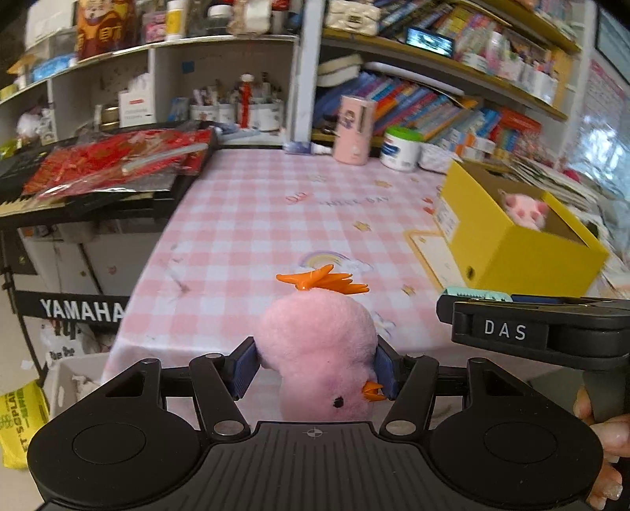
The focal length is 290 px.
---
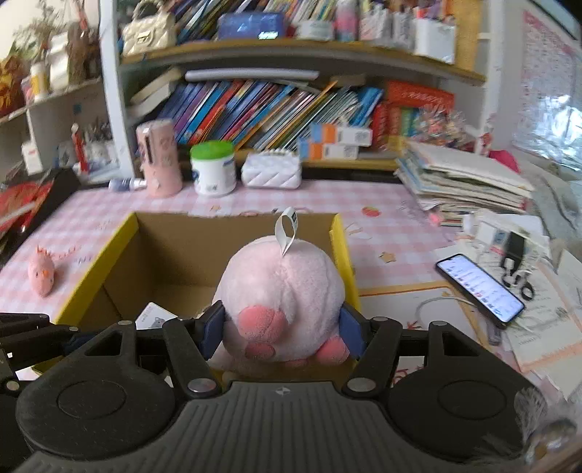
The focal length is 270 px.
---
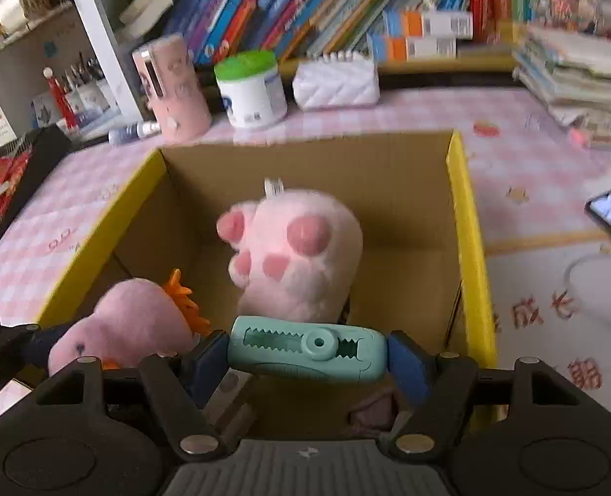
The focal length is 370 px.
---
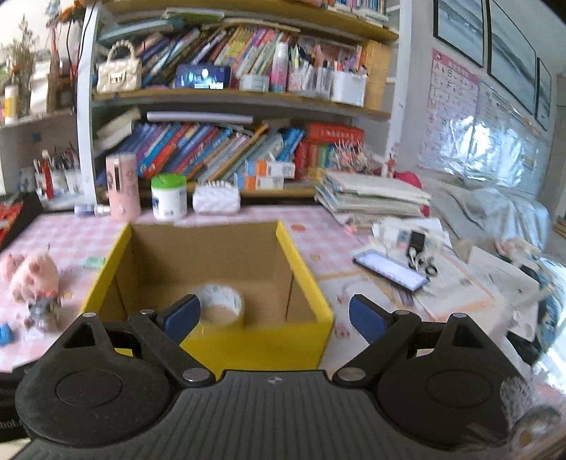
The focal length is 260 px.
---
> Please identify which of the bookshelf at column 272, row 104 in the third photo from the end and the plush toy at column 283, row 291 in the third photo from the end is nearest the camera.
The plush toy.
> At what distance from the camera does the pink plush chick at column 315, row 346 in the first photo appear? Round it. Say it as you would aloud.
Twelve centimetres.
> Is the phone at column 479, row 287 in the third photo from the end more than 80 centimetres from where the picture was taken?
Nope.
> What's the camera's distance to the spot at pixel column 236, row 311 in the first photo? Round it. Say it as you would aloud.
Thirty centimetres.
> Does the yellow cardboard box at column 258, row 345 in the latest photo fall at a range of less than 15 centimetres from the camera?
Nope.
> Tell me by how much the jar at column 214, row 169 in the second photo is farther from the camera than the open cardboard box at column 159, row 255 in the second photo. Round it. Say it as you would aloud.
Twenty centimetres.
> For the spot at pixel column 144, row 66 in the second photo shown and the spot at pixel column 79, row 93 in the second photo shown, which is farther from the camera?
The spot at pixel column 79, row 93 in the second photo shown.
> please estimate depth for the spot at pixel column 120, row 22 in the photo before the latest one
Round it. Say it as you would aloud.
Fifty-two centimetres.
